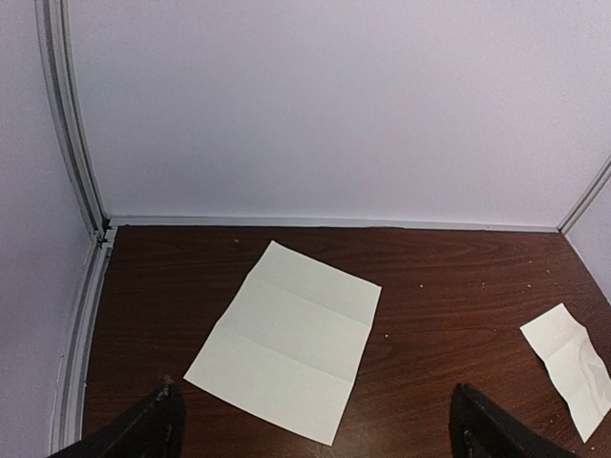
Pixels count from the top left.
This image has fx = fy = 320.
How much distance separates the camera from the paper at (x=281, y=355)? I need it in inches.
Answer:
15
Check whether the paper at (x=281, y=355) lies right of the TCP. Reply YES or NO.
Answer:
NO
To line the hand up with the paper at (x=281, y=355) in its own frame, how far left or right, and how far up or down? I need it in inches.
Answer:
left by 2 / down by 8
